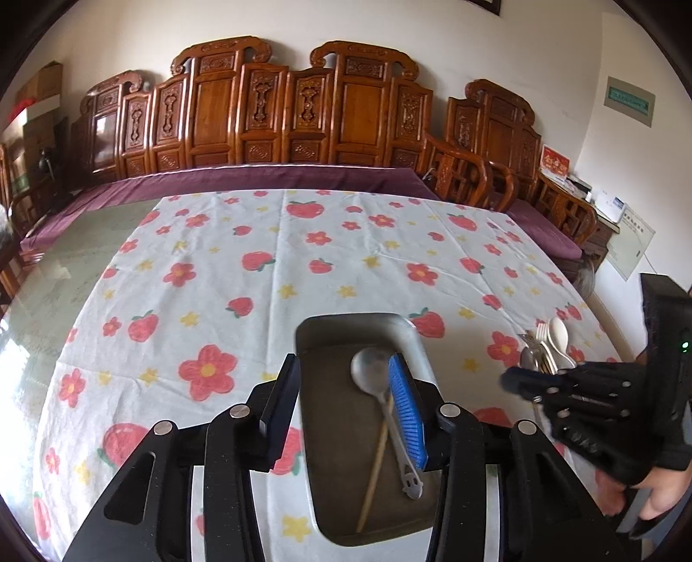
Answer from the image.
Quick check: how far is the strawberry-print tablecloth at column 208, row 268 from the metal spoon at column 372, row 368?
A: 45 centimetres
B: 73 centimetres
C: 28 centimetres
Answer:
C
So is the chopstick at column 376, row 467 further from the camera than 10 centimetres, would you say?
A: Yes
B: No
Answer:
A
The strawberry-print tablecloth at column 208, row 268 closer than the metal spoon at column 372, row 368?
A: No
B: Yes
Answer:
A
